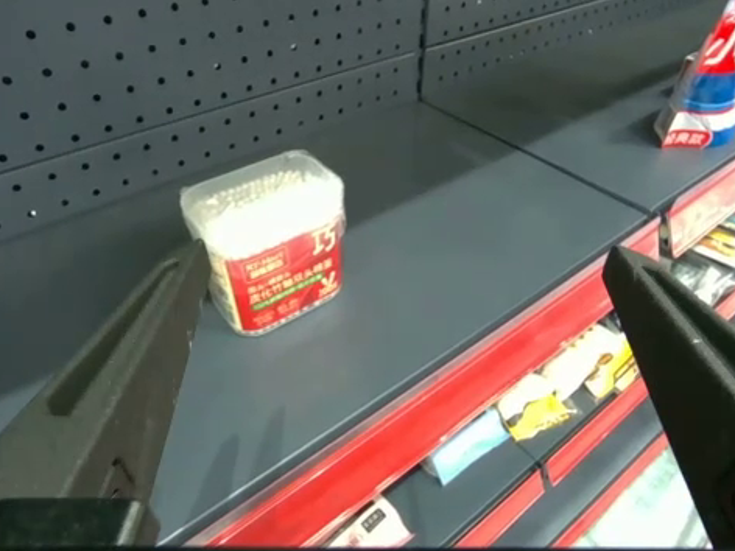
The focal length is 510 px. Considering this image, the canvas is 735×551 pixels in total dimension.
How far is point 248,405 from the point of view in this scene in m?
0.298

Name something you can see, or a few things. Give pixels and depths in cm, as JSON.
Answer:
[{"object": "red label", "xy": [287, 282], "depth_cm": 32.4}]

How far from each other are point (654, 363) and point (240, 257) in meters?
0.230

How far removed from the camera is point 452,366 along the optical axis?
0.320m

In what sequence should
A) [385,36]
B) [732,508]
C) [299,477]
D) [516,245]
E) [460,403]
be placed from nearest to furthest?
1. [732,508]
2. [299,477]
3. [460,403]
4. [516,245]
5. [385,36]

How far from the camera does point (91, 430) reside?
7.8 cm

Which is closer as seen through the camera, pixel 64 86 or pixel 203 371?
pixel 203 371

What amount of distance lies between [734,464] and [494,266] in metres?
0.301

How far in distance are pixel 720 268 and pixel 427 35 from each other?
0.760 meters

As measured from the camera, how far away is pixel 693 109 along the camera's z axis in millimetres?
478

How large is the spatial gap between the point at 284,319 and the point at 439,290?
111 mm

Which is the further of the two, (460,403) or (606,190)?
(606,190)

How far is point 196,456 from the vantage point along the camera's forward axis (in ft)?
0.901

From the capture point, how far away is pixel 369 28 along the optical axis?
0.537 meters

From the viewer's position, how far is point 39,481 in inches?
2.77

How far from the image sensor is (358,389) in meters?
0.303

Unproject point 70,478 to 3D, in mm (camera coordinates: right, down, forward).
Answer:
(-41, 28, 71)

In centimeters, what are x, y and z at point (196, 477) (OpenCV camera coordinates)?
(-8.9, 10.5, 26.6)
